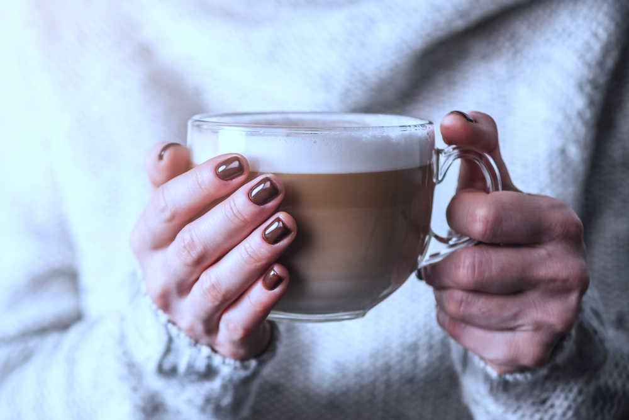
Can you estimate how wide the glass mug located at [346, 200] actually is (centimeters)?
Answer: 12.1 centimeters.
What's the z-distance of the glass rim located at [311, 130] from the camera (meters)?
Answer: 0.391 meters.
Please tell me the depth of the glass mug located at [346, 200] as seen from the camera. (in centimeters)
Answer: 40.3 centimeters.
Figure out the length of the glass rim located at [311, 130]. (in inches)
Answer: 4.1 inches.
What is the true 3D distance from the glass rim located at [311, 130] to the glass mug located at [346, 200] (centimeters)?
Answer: 3.4 centimeters.
